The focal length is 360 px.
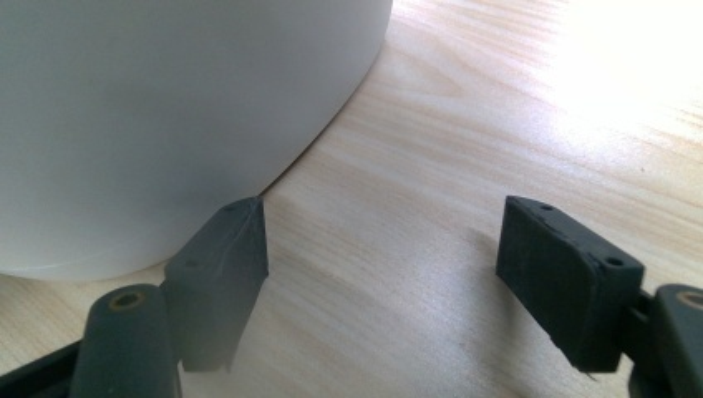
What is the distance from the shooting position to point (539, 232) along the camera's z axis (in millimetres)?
77

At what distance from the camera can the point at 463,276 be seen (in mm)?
109

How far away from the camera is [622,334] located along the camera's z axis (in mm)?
63

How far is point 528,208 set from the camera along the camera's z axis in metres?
0.084

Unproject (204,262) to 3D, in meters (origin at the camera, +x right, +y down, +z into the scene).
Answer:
(-0.027, 0.012, 0.066)

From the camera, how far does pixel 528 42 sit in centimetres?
16.1

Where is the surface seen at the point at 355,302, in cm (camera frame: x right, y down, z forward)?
(0.1, 3.0, 10.5)

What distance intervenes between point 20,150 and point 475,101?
140 mm

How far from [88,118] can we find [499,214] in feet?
0.380

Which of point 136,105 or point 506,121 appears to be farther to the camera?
point 506,121

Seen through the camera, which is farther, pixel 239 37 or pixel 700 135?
pixel 700 135

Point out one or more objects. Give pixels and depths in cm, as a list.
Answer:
- table (415,249): 11.3 cm

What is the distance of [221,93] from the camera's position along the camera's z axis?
0.096 metres

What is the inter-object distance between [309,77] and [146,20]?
0.172 ft

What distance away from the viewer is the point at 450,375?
9.6cm

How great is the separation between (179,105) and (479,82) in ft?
0.380

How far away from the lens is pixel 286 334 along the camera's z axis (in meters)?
0.101
